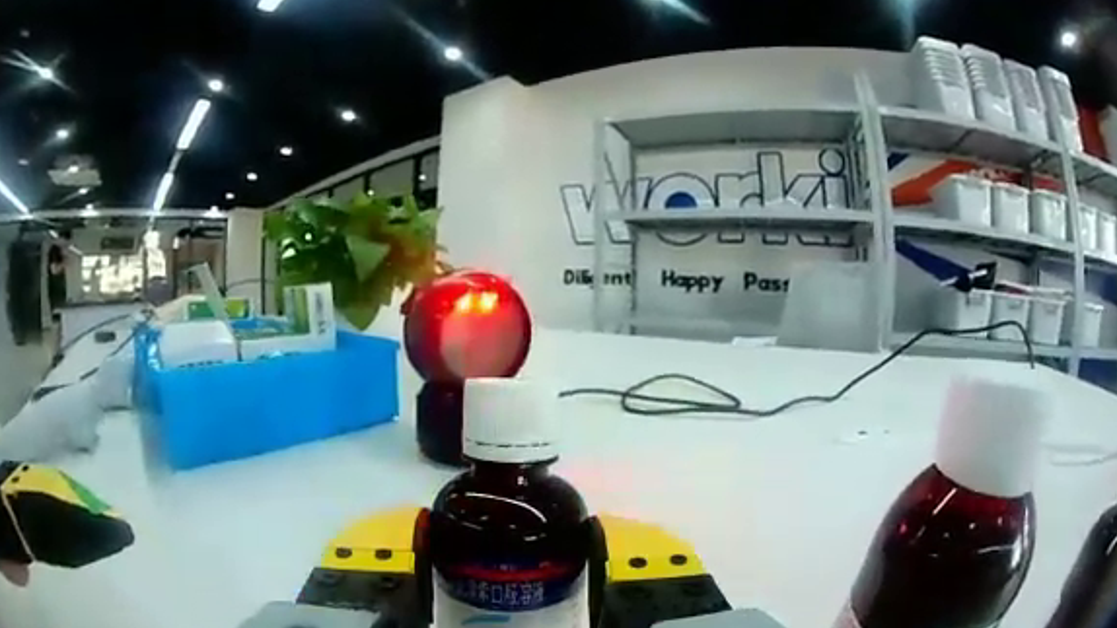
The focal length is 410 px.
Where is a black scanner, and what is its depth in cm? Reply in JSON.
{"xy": [464, 339], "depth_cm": 27.4}
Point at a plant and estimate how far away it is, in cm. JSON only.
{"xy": [355, 257], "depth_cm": 54.7}
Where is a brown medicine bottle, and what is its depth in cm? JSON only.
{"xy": [508, 570], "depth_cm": 8.5}
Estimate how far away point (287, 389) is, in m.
0.280
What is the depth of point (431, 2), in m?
2.176
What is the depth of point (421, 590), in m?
0.073
